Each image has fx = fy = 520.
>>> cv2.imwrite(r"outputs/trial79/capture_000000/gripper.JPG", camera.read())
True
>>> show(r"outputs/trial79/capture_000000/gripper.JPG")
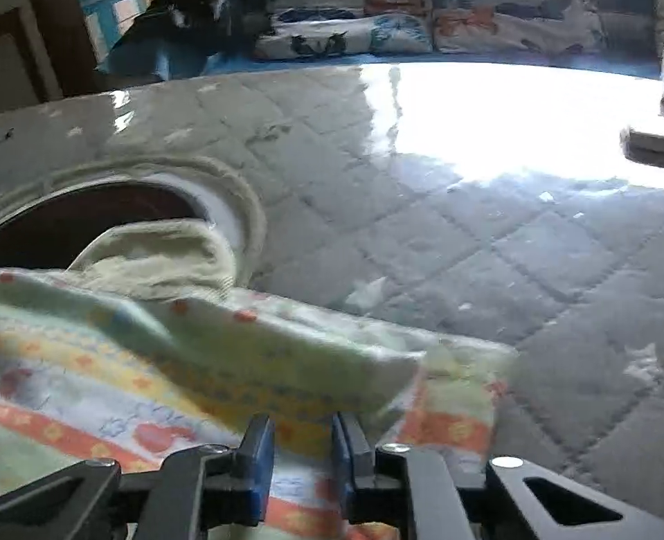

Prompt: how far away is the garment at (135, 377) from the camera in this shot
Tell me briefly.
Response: Depth: 0.187m.

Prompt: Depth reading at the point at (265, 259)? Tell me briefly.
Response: It's 0.263m away.

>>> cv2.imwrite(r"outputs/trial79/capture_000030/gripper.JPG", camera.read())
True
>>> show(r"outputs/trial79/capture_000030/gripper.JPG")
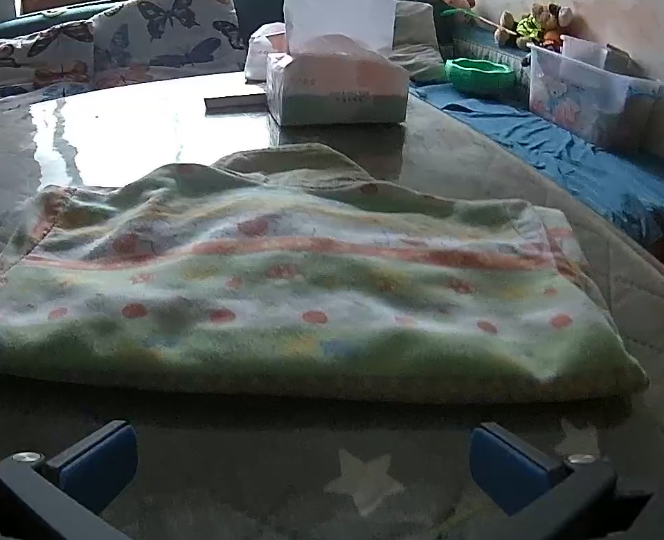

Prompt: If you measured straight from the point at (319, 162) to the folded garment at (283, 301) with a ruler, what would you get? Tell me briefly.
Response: Just about 0.160m.

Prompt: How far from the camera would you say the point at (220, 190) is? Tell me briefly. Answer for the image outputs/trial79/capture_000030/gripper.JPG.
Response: Estimated at 0.283m.

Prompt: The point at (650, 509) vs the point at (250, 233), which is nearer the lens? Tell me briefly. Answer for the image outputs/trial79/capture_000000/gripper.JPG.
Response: The point at (650, 509), I think.

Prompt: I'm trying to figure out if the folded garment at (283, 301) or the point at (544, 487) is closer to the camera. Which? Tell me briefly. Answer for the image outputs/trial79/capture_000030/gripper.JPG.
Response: The point at (544, 487) sits closer.

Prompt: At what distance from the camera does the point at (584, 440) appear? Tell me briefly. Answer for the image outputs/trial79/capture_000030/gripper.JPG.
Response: 0.173m or so.

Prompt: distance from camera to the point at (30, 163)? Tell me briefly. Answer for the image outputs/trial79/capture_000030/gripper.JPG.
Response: 0.381m.

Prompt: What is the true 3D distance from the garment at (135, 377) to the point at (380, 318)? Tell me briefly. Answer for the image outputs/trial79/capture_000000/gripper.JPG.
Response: approx 0.105m

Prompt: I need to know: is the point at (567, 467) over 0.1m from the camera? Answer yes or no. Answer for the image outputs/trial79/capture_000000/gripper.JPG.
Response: Yes.

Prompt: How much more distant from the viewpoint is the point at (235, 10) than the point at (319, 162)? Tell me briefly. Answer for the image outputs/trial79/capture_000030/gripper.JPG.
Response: That's about 1.506m.

